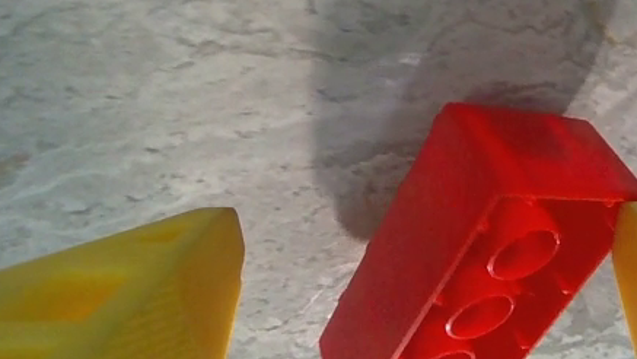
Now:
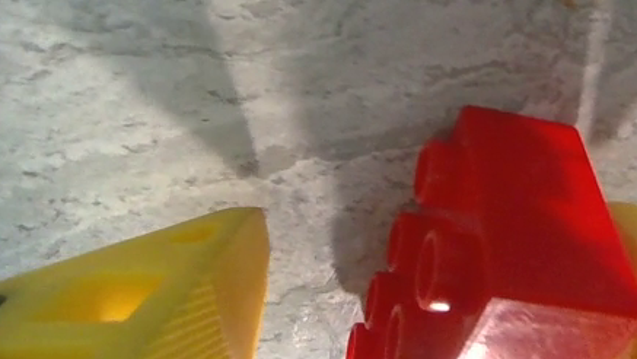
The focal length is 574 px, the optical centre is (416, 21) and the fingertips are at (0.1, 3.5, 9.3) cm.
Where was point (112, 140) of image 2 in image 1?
[228, 126]
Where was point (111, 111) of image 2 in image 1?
[234, 100]
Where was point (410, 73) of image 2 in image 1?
[480, 87]
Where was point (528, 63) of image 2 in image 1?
[573, 85]
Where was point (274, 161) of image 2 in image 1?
[358, 153]
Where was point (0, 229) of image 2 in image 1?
[112, 199]
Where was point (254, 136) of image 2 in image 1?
[346, 131]
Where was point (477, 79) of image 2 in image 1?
[532, 96]
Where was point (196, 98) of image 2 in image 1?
[305, 94]
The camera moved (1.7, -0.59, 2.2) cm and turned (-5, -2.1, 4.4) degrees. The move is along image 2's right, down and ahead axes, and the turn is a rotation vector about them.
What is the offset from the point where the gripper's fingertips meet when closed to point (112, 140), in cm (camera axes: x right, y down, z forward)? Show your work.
Same point in image 1: (228, 126)
Lens distortion: small
With the camera's turn undone = (228, 126) rotated by (5, 2.1, -4.4) degrees = (260, 87)
Disparity in x = 260 - 112 = 148 px
Pixels from centre = 260 - 416 = -156 px
Depth = (focal length * move right - pixels from centre * move ahead) / disparity = (574 * 1.7 - (-156) * 2.2) / 148 = (975.8 - (-343.2)) / 148 = 1319 / 148 = 8.9 cm
Right of the camera = (x - centre x) * depth / focal length = (112 - 416) * 8.9 / 574 = -4.7 cm
Down from the camera = (y - centre y) * depth / focal length = (140 - 21) * 8.9 / 574 = 1.8 cm
From the fingertips = (right, down, depth) - fingertips = (-4.7, 1.8, 8.9) - (0.1, 3.5, 9.3) = (-4.8, -1.7, -0.4) cm
Is that point where the fingertips would close? maybe
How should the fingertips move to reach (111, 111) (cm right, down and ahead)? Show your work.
Same point in image 1: (234, 100)
Lens distortion: small
With the camera's turn undone = (234, 100) rotated by (5, 2.1, -4.4) degrees = (263, 62)
Disparity in x = 263 - 111 = 152 px
Pixels from centre = 263 - 416 = -153 px
Depth = (focal length * move right - pixels from centre * move ahead) / disparity = (574 * 1.7 - (-153) * 2.2) / 152 = (975.8 - (-336.6)) / 152 = 1312.4 / 152 = 8.6 cm
Right of the camera = (x - centre x) * depth / focal length = (111 - 416) * 8.6 / 574 = -4.6 cm
Down from the camera = (y - centre y) * depth / focal length = (111 - 21) * 8.6 / 574 = 1.3 cm
From the fingertips = (right, down, depth) - fingertips = (-4.6, 1.3, 8.6) - (0.1, 3.5, 9.3) = (-4.7, -2.2, -0.7) cm
Is that point where the fingertips would close? no
